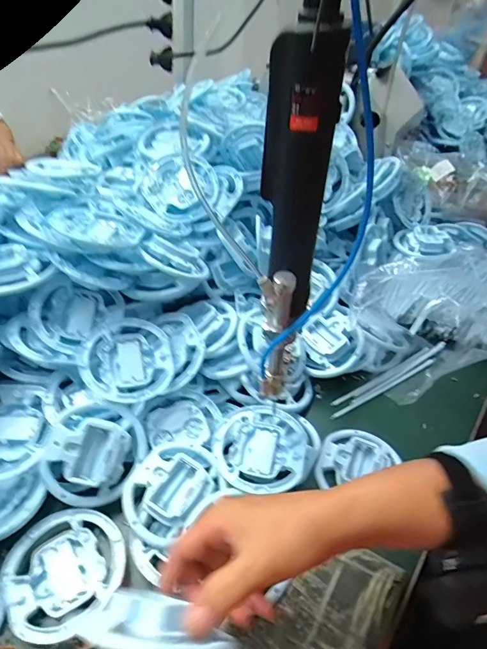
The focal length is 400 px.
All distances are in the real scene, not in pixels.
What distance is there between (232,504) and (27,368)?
1.054 ft

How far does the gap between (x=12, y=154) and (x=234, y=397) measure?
1.025 metres

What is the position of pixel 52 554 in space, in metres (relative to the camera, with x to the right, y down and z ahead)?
(-0.183, 0.220, 0.383)

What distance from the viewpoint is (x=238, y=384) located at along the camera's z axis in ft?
1.681

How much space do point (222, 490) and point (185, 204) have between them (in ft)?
1.229

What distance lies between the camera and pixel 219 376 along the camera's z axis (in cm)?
49.8

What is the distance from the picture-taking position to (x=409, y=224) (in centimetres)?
72.9

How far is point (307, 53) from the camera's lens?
0.679 feet

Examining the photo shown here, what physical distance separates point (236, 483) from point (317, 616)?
0.431 feet

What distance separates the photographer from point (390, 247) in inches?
27.99

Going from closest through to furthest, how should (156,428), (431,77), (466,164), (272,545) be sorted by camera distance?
1. (272,545)
2. (156,428)
3. (466,164)
4. (431,77)

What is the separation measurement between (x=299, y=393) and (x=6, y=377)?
354 mm

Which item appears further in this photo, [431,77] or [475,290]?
[431,77]

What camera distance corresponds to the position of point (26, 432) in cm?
43.4

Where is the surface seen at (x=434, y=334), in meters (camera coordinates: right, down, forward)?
(0.307, 0.016, 0.643)

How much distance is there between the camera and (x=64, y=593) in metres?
0.362

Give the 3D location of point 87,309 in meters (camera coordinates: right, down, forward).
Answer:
(-0.194, -0.019, 0.495)

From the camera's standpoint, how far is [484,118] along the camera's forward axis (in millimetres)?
1205

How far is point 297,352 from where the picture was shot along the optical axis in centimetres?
51.9

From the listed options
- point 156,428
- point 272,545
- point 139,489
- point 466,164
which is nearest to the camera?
point 272,545

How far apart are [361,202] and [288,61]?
19.86 inches

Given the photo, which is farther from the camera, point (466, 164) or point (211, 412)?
point (466, 164)
